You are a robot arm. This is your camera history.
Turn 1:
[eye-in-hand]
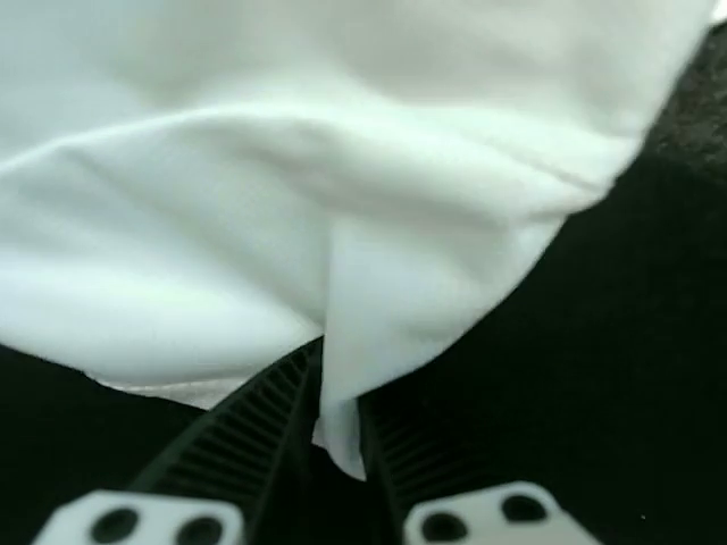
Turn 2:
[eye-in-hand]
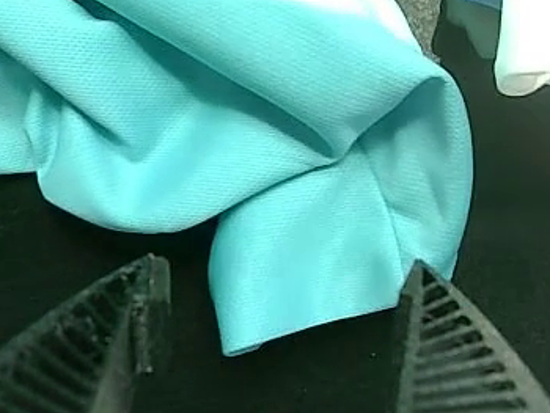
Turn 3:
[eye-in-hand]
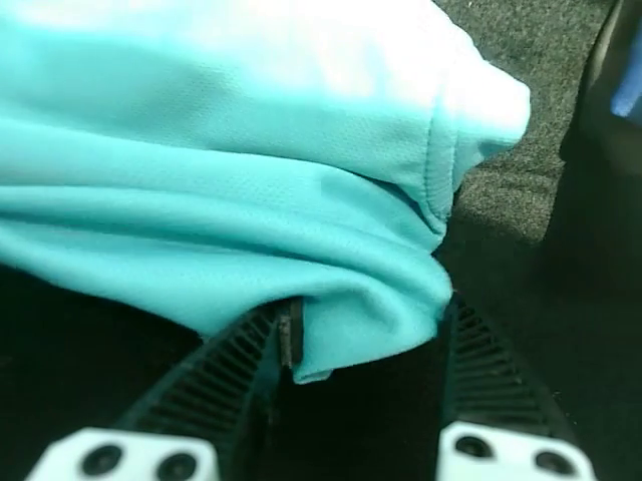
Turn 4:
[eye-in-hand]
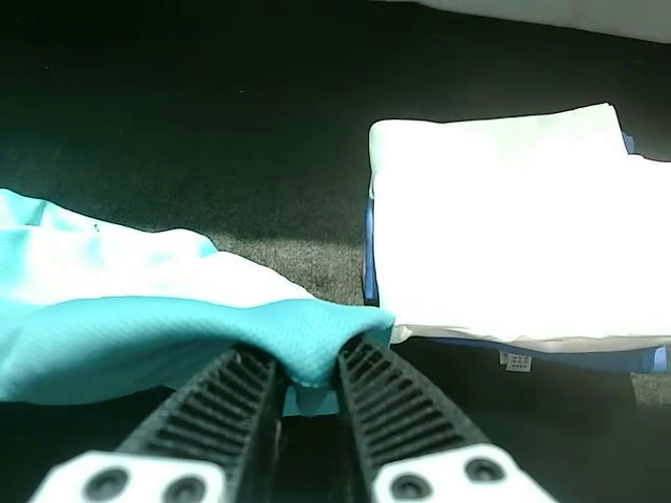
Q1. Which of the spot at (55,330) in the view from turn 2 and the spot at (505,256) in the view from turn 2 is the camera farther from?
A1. That's the spot at (505,256) in the view from turn 2.

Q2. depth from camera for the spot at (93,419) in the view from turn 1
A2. Roughly 15.7 cm from the viewpoint.

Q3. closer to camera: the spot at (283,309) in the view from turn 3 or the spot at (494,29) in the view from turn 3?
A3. Closer: the spot at (283,309) in the view from turn 3

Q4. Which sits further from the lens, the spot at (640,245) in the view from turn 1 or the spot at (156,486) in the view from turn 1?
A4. That would be the spot at (640,245) in the view from turn 1.

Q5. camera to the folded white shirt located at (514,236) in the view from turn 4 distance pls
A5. Maybe 25.8 cm.

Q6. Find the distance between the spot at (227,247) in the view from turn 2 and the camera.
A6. Maybe 22.9 cm.

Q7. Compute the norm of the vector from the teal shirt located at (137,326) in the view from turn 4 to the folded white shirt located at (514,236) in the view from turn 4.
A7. They're about 20.2 cm apart.

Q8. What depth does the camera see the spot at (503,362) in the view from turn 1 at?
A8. 13.8 cm.

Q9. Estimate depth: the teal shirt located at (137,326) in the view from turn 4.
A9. It's about 12.4 cm away.

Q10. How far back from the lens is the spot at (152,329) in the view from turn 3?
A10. 18.2 cm, roughly.

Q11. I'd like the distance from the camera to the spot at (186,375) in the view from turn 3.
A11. Maybe 9.6 cm.

